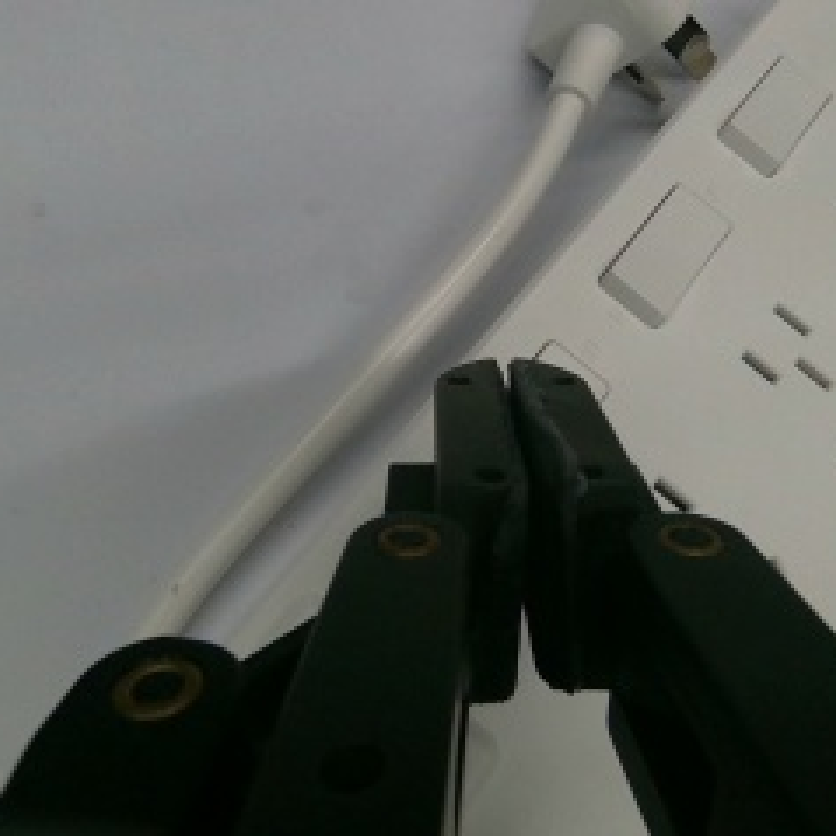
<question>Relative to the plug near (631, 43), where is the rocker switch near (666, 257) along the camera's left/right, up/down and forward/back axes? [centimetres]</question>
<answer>Right: 0.3 cm; down: 4.8 cm; back: 1.6 cm</answer>
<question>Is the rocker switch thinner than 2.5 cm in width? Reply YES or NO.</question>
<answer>YES</answer>
